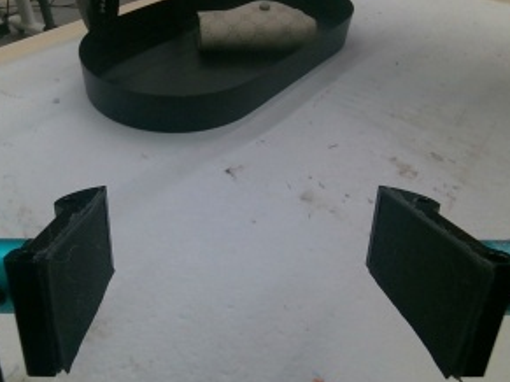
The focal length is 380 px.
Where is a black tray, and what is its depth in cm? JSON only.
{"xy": [172, 102], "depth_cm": 25.4}
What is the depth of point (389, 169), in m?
0.253
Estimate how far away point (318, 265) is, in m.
0.198
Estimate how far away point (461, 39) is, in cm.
40.5
